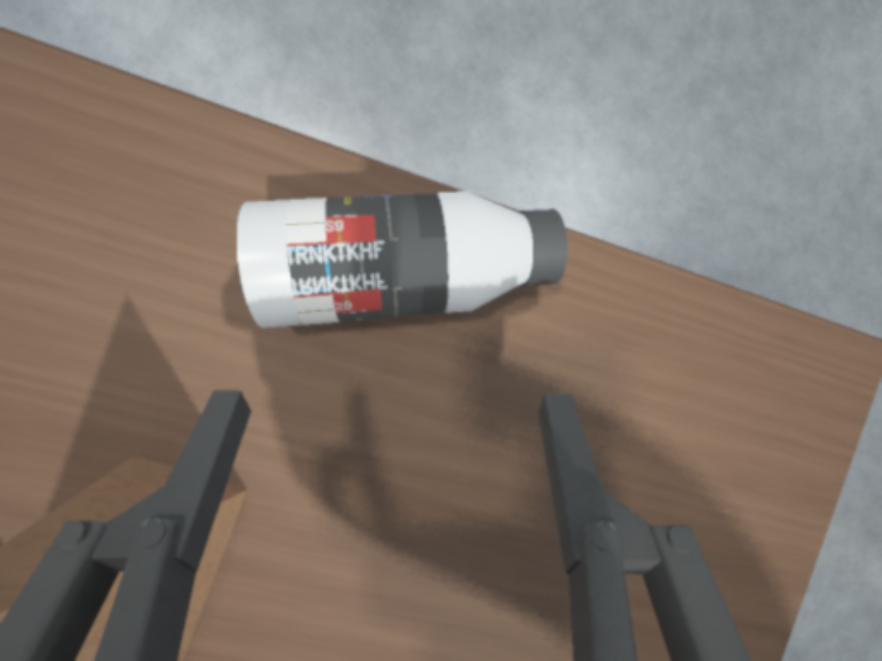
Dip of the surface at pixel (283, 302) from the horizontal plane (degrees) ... 38
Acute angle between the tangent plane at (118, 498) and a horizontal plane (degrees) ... 90
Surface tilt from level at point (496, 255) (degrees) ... 25
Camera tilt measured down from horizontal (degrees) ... 81
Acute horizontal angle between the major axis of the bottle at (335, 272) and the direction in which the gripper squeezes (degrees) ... 5
